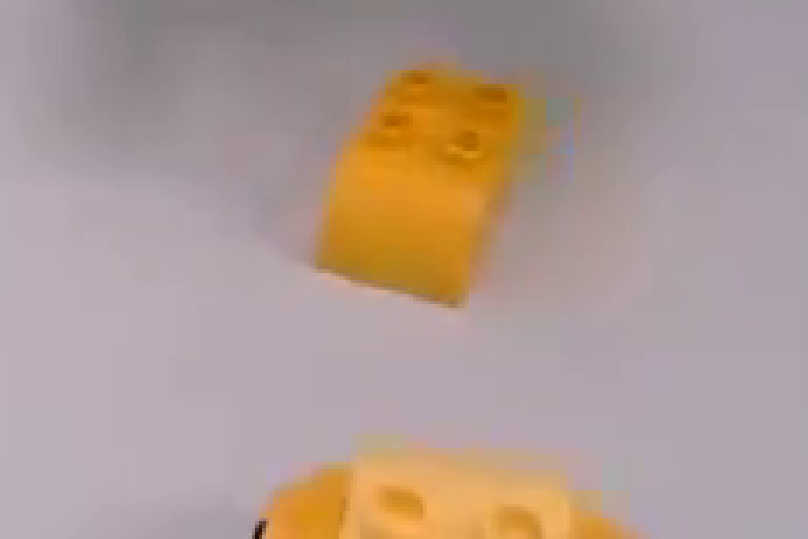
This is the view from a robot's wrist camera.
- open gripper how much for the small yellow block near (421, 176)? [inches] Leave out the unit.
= 1.3
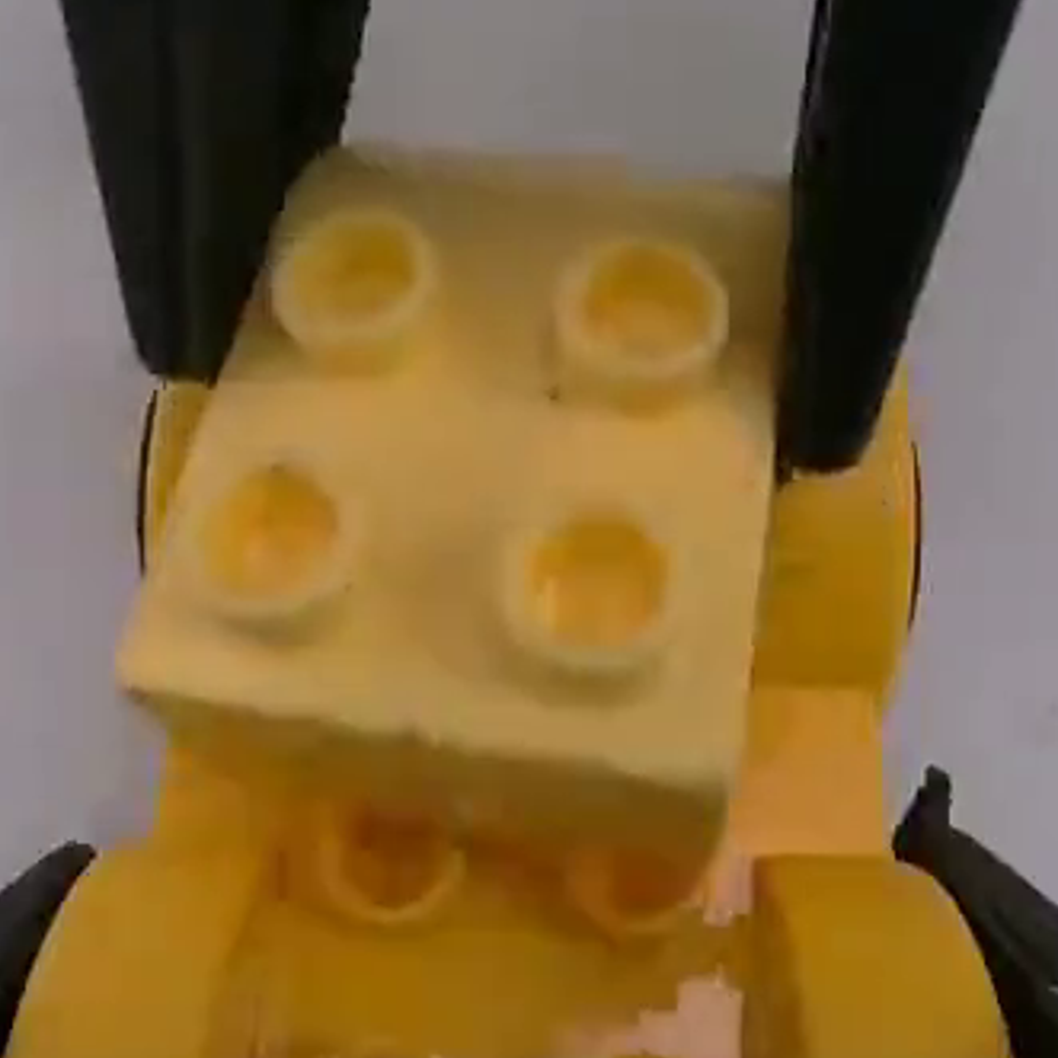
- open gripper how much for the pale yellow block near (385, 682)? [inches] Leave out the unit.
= 1.4
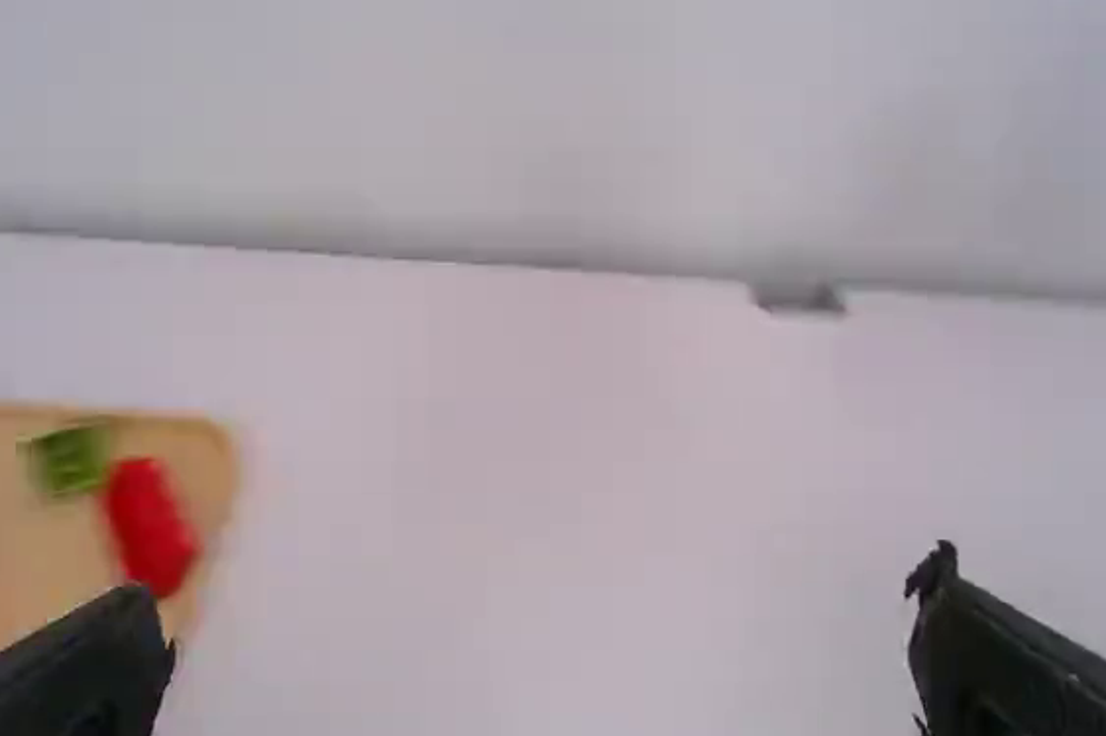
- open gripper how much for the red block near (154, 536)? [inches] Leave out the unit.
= 1.2
